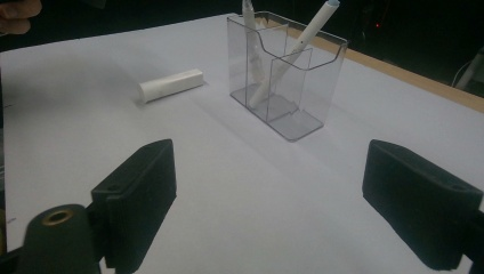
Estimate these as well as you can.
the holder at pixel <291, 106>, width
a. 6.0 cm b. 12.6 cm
b. 12.6 cm
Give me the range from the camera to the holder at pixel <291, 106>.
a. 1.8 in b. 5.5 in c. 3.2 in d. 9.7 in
d. 9.7 in
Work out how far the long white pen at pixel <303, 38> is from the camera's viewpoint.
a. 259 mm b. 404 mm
a. 259 mm
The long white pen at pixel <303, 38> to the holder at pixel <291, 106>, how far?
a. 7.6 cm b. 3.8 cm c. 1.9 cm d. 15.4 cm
a. 7.6 cm
